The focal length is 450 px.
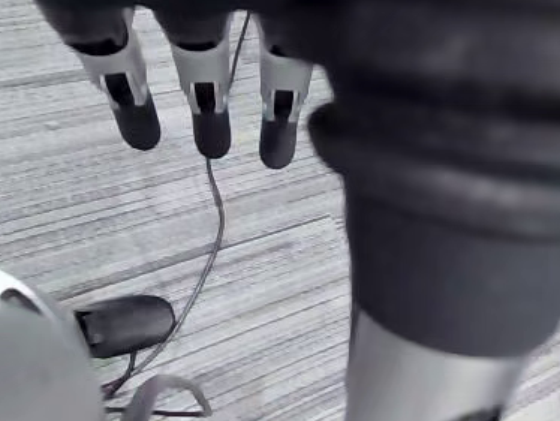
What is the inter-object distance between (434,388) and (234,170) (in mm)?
529

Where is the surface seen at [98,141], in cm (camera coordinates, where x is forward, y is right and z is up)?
(55.0, -22.3, 8.3)

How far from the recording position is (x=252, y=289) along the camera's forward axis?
55.8 cm

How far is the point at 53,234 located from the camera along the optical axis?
49.9 centimetres

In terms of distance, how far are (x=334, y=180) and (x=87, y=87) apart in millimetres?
345

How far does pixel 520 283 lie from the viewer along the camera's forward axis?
7.5 centimetres

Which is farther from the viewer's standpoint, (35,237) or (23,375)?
(35,237)

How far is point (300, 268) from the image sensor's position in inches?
23.18

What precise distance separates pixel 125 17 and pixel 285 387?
0.499 metres

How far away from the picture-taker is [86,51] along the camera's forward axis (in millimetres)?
119

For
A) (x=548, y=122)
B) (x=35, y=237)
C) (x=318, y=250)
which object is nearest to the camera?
(x=548, y=122)

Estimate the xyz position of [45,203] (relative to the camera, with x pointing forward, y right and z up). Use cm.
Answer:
(50.7, -26.8, 0.8)

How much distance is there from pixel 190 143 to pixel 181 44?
1.497 feet

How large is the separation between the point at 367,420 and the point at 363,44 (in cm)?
8.4

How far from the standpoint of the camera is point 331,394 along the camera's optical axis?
55.0 cm

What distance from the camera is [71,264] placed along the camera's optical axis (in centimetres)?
49.6

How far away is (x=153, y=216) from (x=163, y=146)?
95mm

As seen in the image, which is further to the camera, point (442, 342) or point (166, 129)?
point (166, 129)

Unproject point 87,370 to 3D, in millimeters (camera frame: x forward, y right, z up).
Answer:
(90, -40, -33)

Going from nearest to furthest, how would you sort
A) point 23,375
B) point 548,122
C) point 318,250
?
point 548,122 → point 23,375 → point 318,250

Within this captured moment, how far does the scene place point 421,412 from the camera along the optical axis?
0.302 feet

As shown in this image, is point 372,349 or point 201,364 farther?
point 201,364

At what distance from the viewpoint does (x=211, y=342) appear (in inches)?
20.55
